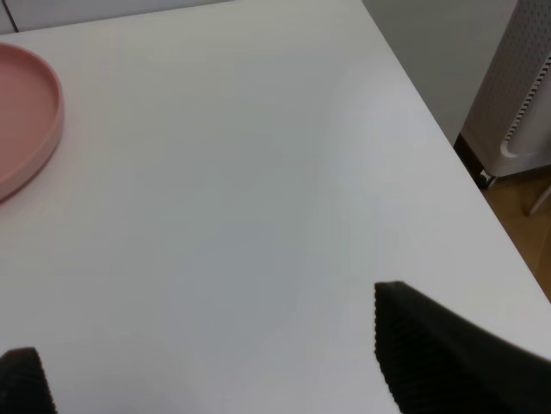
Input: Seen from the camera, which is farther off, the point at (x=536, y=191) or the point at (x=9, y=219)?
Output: The point at (x=536, y=191).
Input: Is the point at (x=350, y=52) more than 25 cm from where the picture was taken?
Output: Yep.
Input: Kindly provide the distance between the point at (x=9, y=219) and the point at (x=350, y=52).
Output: About 33.6 cm.
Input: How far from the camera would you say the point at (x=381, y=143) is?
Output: About 43.5 cm.
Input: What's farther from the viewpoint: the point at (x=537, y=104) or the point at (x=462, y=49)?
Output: The point at (x=537, y=104).
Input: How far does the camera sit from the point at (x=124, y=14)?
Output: About 56.1 cm.
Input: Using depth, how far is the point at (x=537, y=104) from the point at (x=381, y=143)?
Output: About 73.8 cm.
